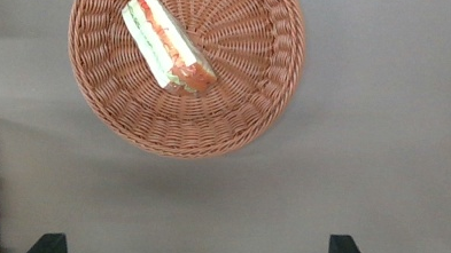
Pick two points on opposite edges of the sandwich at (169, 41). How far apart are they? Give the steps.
True span ≈ 5.5 cm
Edge pixels: (145, 60), (184, 31)
Span in the image = √((184 − 145)² + (60 − 31)²) = 49 px
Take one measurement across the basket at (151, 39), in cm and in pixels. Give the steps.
True span ≈ 28.8 cm
Edge pixels: (69, 39), (303, 39)
Span in the image = 303 − 69 = 234 px
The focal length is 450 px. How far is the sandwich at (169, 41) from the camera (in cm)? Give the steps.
Depth = focal length × true span / span in the image = 450 × 5.5 / 49 = 50.5 cm
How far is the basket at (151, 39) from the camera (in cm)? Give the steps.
Depth = focal length × true span / span in the image = 450 × 28.8 / 234 = 55.4 cm
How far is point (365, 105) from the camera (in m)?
0.619
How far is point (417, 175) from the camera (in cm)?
63.9
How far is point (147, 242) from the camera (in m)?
0.667
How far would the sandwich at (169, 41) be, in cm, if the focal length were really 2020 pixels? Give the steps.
Depth = focal length × true span / span in the image = 2020 × 5.5 / 49 = 226.7 cm
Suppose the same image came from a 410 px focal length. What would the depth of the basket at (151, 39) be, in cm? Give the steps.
Depth = focal length × true span / span in the image = 410 × 28.8 / 234 = 50.5 cm
